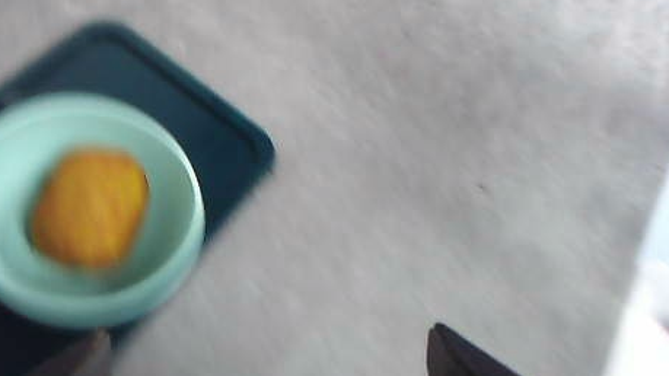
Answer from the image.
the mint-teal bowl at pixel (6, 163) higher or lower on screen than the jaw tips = higher
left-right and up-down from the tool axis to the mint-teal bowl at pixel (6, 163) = 6 inches left and 2 inches down
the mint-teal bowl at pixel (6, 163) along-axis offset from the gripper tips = 9 inches
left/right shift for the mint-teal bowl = 6 inches left
